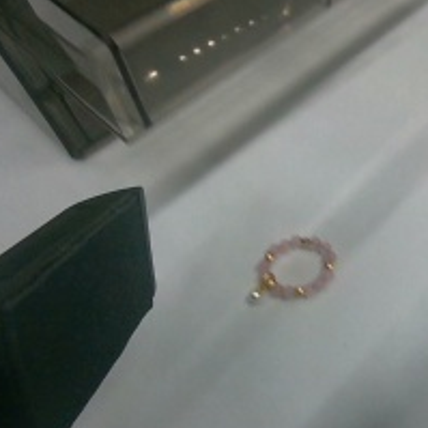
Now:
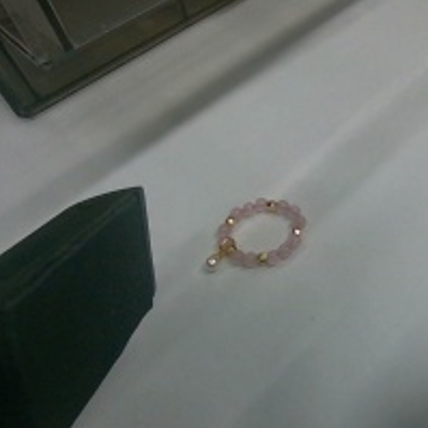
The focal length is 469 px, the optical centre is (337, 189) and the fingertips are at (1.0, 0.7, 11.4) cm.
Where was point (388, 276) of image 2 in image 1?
[411, 305]
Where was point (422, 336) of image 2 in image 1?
out of view
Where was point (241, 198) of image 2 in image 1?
[278, 236]
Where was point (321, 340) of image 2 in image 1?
[354, 365]
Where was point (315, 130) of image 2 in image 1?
[341, 169]
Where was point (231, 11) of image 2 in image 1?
[263, 57]
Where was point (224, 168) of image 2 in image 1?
[261, 207]
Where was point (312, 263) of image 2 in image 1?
[344, 294]
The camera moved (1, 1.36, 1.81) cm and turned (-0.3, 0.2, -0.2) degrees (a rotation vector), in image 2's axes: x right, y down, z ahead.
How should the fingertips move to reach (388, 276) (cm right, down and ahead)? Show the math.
In image 1: (411, 305)
Lens distortion: small
Corrected for the turn = (411, 305) rotated by (0.3, -0.2, 0.2) degrees = (409, 303)
Disparity in y = 303 − 276 = 27 px
Pixels from centre = 303 − 189 = 114 px
Depth = (focal length × move down − pixels from centre × move ahead) / disparity = (469 × 1.36 − 114 × 1.81) / 27 = (637.84 − 206.34) / 27 = 431.5 / 27 = 16.0 cm
Right of the camera = (x − centre x) × depth / focal length = (388 − 337) × 16.0 / 469 = 1.7 cm
Down from the camera = (y − centre y) × depth / focal length = (276 − 189) × 16.0 / 469 = 3.0 cm
Offset = (right, down, depth) − fingertips = (1.7, 3.0, 16.0) − (1.0, 0.7, 11.4) = (0.7, 2.3, 4.6) cm
Between the fingers? no
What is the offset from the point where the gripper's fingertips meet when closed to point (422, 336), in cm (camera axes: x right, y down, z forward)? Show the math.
In image 1: out of view, so can't triangulate
Depth by eye ≈ 14.3 cm
Right of the camera = (x − centre x) × depth / focal length = (422 − 337) × 14.3 / 469 = 2.6 cm
Down from the camera = (y − centre y) × depth / focal length = (336 − 189) × 14.3 / 469 = 4.5 cm
Offset = (right, down, depth) − fingertips = (2.6, 4.5, 14.3) − (1.0, 0.7, 11.4) = (1.6, 3.8, 2.9) cm
Between the fingers? no
